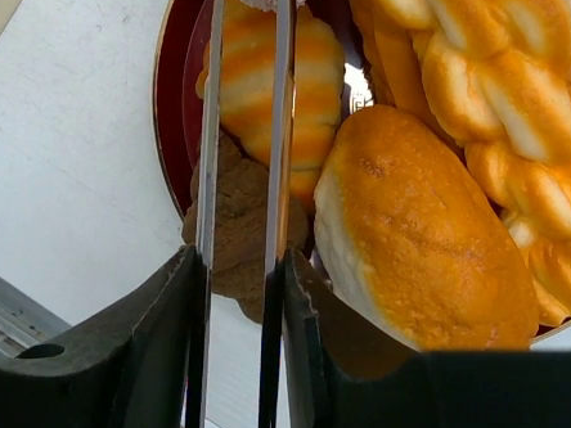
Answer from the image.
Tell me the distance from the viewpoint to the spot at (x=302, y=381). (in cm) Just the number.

8.1

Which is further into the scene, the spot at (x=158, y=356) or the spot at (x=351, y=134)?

spot at (x=351, y=134)

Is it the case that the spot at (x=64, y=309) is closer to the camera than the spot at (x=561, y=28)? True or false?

False.

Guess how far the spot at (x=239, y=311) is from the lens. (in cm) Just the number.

33.6

